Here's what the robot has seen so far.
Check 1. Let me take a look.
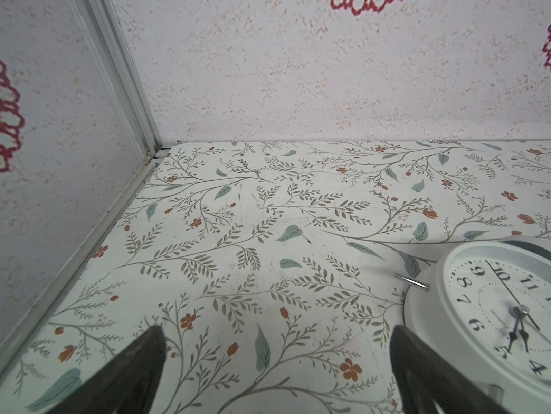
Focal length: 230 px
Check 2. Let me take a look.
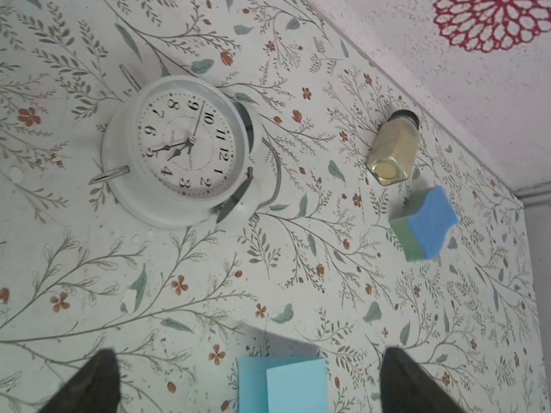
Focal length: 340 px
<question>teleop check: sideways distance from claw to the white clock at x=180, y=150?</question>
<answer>5.1 cm left.</answer>
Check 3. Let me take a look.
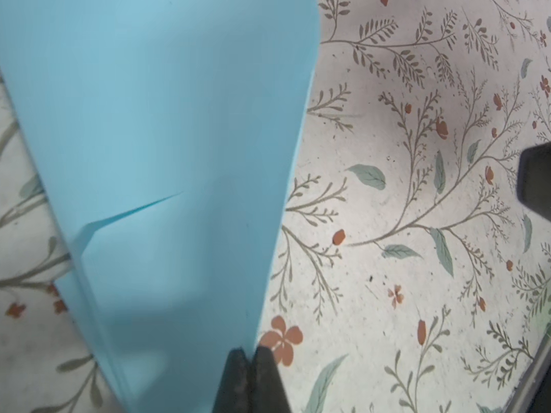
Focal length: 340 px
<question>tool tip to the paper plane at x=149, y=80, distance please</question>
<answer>8.4 cm.</answer>
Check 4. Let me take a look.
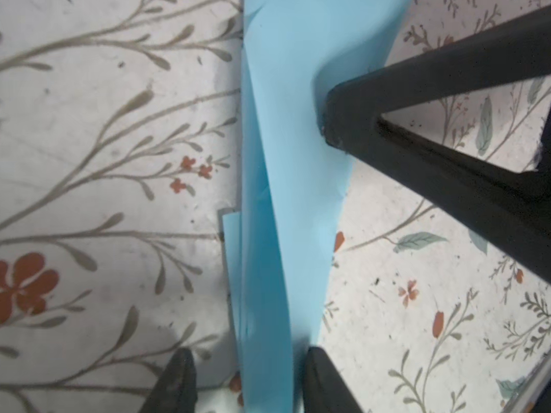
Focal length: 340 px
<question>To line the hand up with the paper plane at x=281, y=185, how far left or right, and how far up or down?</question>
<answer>1.1 cm right; 3.7 cm up.</answer>
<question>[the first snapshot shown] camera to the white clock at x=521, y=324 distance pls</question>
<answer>15.1 cm.</answer>
